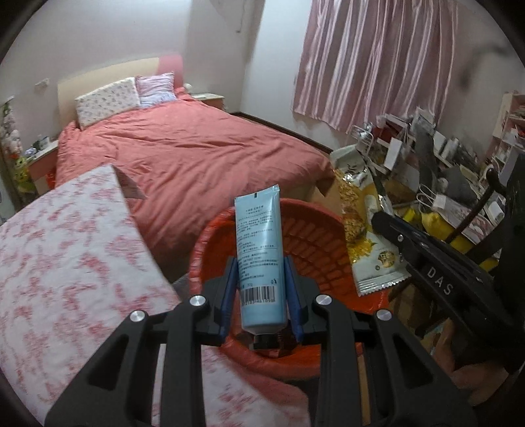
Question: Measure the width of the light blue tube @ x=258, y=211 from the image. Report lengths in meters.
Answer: Approximately 0.026 m.

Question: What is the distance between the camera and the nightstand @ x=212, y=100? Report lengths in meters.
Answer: That's 2.114 m.

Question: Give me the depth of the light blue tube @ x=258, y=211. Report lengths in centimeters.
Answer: The light blue tube @ x=258, y=211 sits about 13.0 cm away.

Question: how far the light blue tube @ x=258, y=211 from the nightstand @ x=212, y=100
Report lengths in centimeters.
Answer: I get 249.3 cm.

